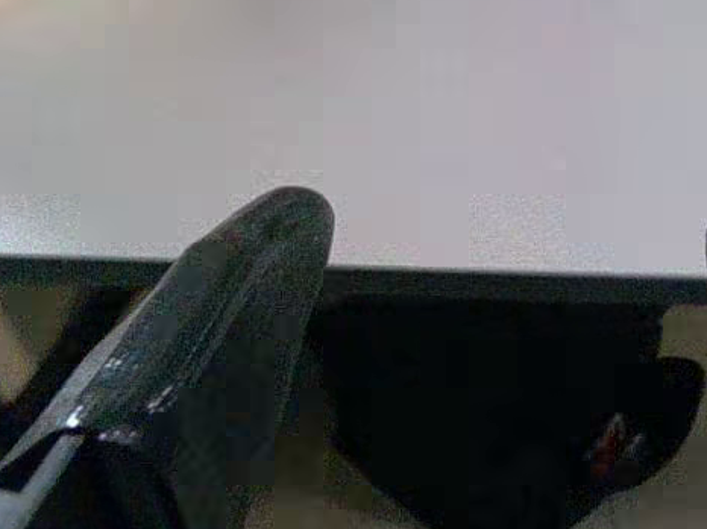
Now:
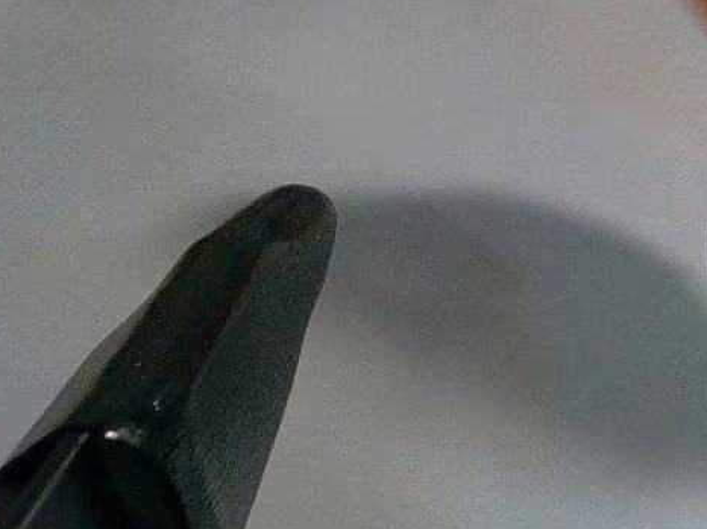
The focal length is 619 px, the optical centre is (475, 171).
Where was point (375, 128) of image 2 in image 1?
[451, 13]
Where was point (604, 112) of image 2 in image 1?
[613, 3]
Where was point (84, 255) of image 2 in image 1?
[292, 61]
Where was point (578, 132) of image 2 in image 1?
[590, 12]
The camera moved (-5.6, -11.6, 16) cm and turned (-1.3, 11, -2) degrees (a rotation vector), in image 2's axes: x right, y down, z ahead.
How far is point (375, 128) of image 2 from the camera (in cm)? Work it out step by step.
In image 1: (451, 13)
Lens distortion: small
Without the rotation = (451, 13) rotated by (1.3, -11, 2) degrees = (335, -9)
Disparity in y = -9 - 128 = -137 px
Pixels from centre = -9 - 171 = -180 px
Depth = (focal length · move down - pixels from centre · move ahead) / disparity = (619 · (-11.6) - (-180) · 16) / (-137) = (-7180.4 - (-2880)) / (-137) = -4300.4 / (-137) = 31.4 cm
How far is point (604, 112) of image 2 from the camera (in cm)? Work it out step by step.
In image 1: (613, 3)
Lens distortion: small
Without the rotation = (613, 3) rotated by (1.3, -11, 2) degrees = (498, -5)
Disparity in y = -5 - 112 = -117 px
Pixels from centre = -5 - 171 = -176 px
Depth = (focal length · move down - pixels from centre · move ahead) / disparity = (619 · (-11.6) - (-176) · 16) / (-117) = (-7180.4 - (-2816)) / (-117) = -4364.4 / (-117) = 37.3 cm
